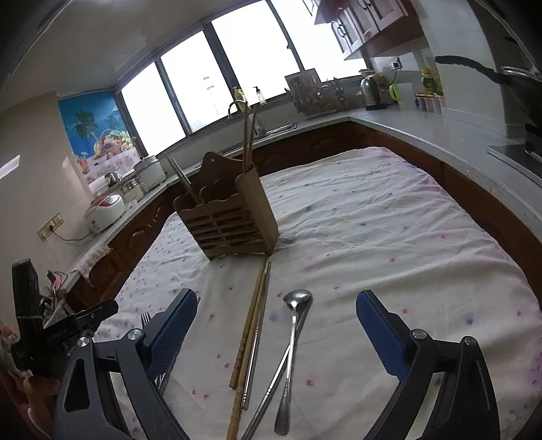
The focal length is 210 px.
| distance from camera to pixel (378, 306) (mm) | 87 |
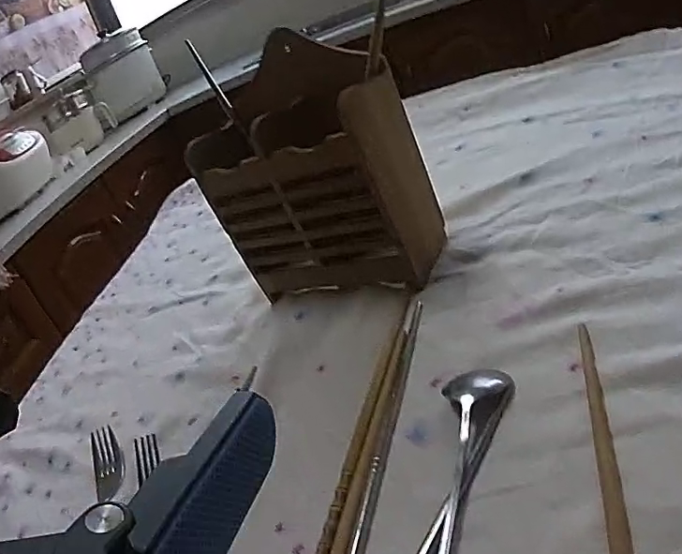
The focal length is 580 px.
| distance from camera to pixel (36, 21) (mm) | 1933 |
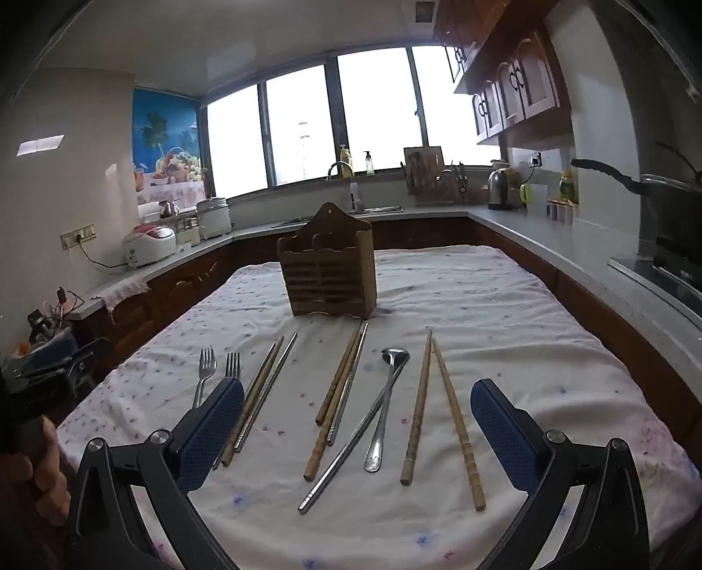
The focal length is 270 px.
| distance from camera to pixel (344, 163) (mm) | 1737 |
